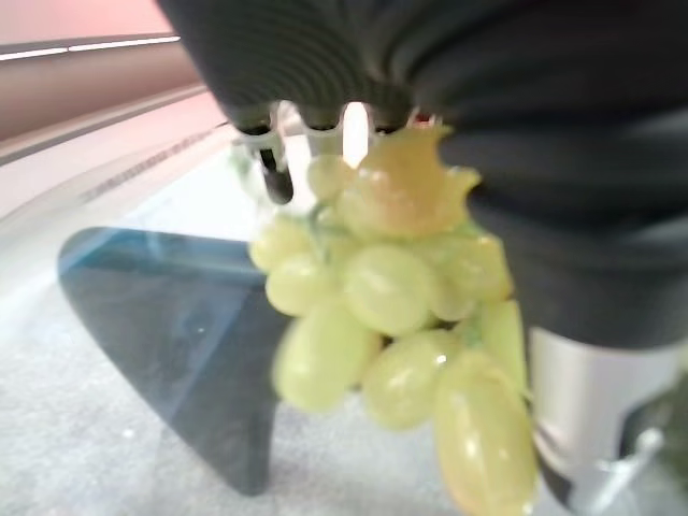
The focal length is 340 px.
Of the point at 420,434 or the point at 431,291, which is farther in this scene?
the point at 420,434

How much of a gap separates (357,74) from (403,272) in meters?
0.056

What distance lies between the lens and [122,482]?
0.140 metres

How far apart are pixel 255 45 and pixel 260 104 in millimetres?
23

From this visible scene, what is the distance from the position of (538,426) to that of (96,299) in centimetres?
26.9

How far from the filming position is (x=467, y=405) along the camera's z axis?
0.083 m

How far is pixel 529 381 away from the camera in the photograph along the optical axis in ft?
0.238

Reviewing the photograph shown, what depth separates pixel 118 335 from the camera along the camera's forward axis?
0.219 metres

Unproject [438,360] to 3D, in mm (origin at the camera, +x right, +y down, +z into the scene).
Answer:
(25, 25, 100)

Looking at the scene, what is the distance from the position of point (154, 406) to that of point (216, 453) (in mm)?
87

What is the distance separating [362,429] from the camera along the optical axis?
0.491 feet

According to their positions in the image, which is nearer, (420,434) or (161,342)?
(420,434)

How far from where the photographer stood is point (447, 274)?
103 mm

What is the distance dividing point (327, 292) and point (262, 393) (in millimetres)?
55

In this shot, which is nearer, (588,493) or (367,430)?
(588,493)

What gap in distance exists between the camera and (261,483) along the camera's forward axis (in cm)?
14.5

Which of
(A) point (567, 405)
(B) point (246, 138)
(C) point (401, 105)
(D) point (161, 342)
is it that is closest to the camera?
(A) point (567, 405)

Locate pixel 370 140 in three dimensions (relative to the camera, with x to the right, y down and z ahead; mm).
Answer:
(6, -48, 114)

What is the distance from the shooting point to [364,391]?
4.30 inches

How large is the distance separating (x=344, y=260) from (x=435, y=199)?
0.122ft

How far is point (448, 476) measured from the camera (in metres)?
0.081

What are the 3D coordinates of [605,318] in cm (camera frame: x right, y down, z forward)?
(4.0, 0.6, 5.3)

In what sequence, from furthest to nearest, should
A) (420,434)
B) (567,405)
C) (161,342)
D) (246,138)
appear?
(161,342) > (420,434) > (246,138) > (567,405)
